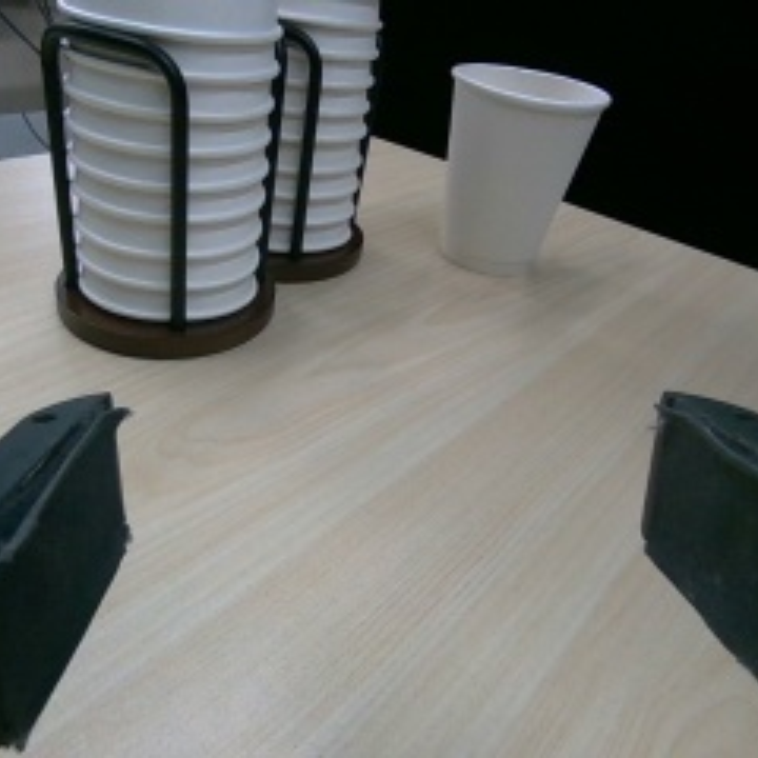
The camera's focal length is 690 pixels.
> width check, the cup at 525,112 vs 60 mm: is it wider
yes
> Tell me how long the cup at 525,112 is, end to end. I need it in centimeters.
11.9 cm
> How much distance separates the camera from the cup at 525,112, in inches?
13.8 in
